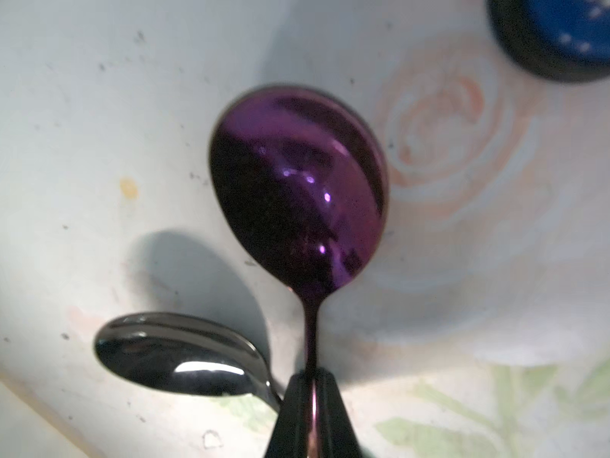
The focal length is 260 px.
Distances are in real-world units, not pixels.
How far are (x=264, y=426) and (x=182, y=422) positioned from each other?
0.04 meters

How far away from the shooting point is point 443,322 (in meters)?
0.08

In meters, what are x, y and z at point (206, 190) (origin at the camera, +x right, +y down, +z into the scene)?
(-0.029, -0.010, 0.074)

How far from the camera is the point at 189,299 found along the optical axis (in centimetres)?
8.8

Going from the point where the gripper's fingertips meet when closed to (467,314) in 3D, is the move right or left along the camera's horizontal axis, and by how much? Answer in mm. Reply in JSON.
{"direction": "right", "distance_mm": 49}

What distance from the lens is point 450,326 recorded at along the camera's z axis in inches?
3.11

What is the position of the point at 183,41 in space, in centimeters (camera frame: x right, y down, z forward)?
(-2.9, -4.2, 6.3)

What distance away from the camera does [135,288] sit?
8.9 centimetres

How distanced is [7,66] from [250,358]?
104 millimetres

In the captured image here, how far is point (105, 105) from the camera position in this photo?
70mm

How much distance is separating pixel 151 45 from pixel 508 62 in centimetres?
8.2

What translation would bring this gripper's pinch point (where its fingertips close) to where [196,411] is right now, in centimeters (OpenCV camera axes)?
(-4.6, 1.9, 1.2)

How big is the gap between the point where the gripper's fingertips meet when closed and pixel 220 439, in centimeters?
5.3

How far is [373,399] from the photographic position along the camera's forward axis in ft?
0.30

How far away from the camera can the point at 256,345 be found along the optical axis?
0.09 meters

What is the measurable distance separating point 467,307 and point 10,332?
17.3 centimetres

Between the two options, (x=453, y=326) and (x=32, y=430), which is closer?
(x=453, y=326)

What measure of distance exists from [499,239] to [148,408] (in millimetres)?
145

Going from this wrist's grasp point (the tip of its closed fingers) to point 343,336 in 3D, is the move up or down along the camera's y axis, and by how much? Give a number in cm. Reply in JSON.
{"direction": "up", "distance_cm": 1.9}

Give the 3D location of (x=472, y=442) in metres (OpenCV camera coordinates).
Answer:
(0.062, 0.073, 0.093)

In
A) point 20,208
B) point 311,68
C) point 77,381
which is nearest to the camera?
point 311,68

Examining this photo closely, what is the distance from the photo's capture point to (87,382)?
0.11m

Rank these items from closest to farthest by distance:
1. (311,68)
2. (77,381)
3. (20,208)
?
1. (311,68)
2. (20,208)
3. (77,381)

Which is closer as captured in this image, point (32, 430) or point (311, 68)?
point (311, 68)

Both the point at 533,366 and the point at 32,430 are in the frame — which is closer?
the point at 533,366

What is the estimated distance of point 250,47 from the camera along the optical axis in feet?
0.20

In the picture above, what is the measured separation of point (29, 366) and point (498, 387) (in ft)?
0.61
